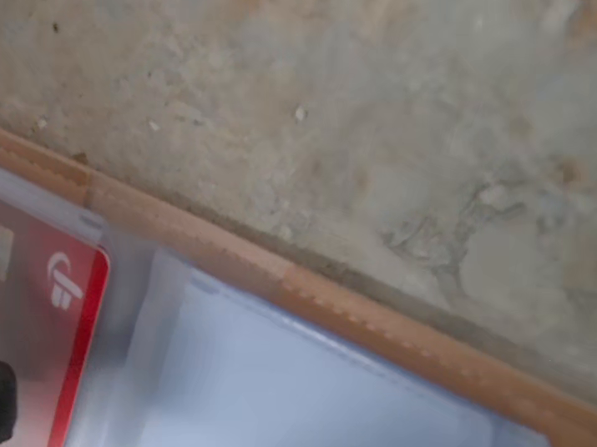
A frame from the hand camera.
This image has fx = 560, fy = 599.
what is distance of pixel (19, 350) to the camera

about 11.6 cm

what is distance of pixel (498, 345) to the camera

about 9.3 cm

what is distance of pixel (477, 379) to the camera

about 9.3 cm

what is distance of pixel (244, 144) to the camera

about 10.4 cm

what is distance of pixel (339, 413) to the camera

about 9.8 cm

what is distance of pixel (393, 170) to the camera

about 9.7 cm

